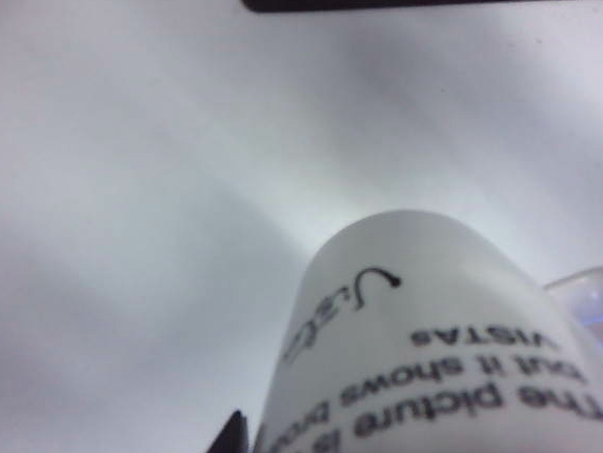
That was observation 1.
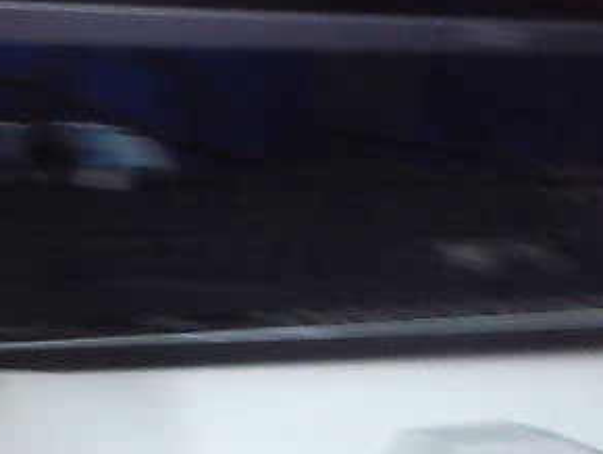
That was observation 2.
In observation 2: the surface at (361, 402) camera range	17 inches.
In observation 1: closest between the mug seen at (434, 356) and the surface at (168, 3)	The mug seen at (434, 356).
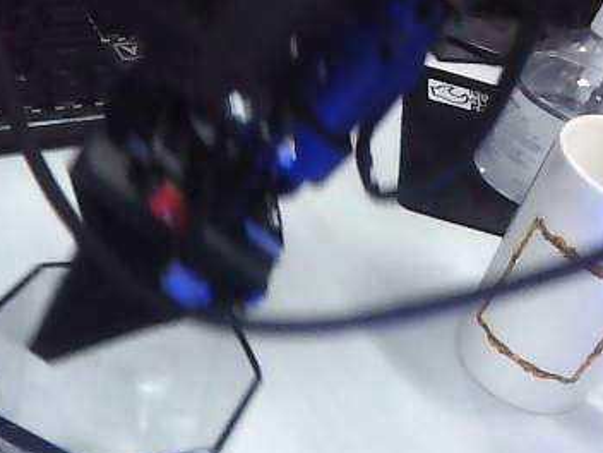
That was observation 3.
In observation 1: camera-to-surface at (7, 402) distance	9 inches.
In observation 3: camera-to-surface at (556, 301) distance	14 inches.
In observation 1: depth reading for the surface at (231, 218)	9 inches.
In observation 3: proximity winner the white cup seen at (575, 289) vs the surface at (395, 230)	The white cup seen at (575, 289).
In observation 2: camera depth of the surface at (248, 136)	25 inches.
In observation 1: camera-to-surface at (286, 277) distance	10 inches.
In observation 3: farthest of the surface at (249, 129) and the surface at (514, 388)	The surface at (514, 388).
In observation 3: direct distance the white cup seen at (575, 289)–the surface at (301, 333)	5 inches.
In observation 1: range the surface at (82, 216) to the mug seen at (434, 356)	8 inches.
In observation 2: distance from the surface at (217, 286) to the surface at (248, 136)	8 inches.
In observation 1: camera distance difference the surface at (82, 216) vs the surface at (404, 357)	6 inches.
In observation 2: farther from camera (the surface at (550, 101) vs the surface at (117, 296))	The surface at (550, 101).
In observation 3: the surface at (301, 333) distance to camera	15 inches.
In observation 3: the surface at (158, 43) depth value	8 inches.
